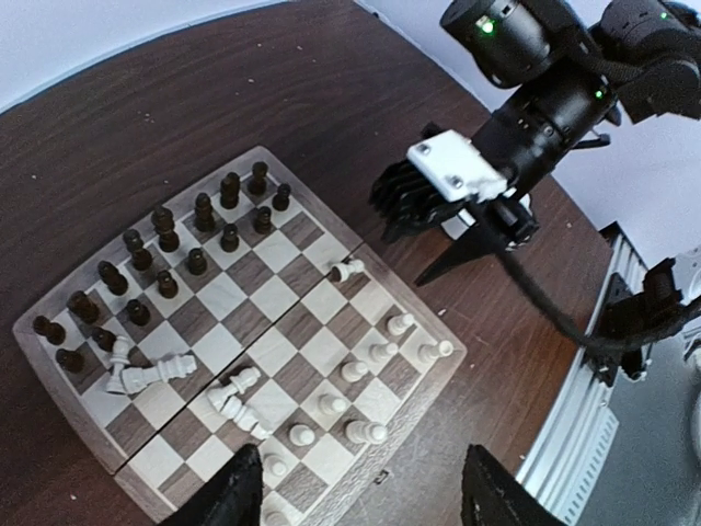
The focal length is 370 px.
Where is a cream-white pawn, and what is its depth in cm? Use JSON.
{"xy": [429, 353], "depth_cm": 30.6}
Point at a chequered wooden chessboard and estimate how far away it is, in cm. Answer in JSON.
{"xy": [266, 309], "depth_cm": 28.4}
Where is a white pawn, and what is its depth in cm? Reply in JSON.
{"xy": [398, 323], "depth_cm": 30.2}
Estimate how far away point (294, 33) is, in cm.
47.5
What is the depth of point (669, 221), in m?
0.502
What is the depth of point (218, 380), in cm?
25.0
